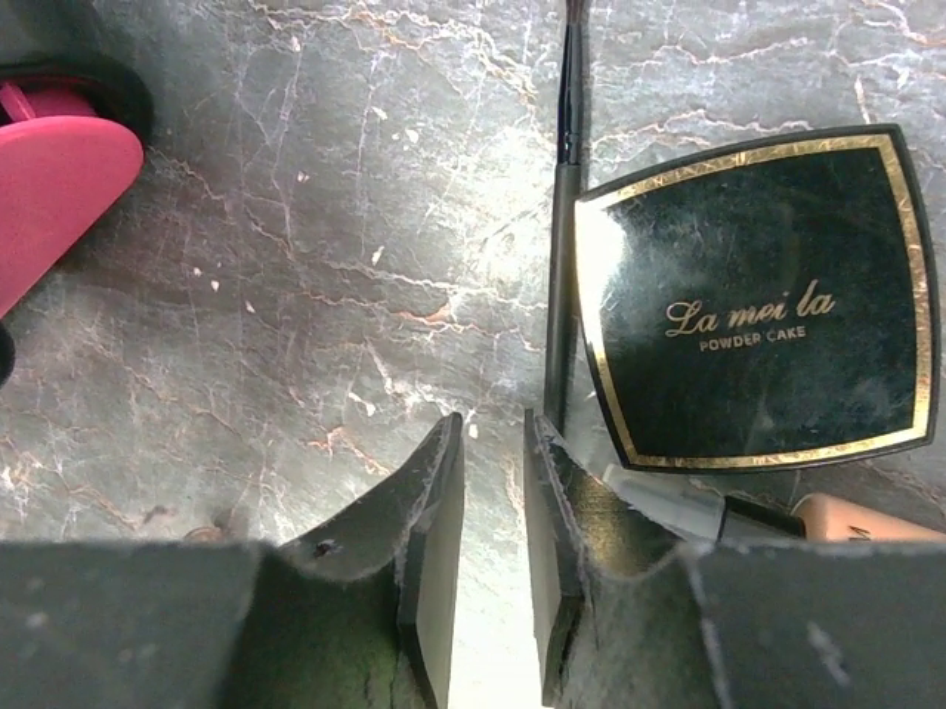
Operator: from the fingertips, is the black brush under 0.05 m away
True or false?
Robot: true
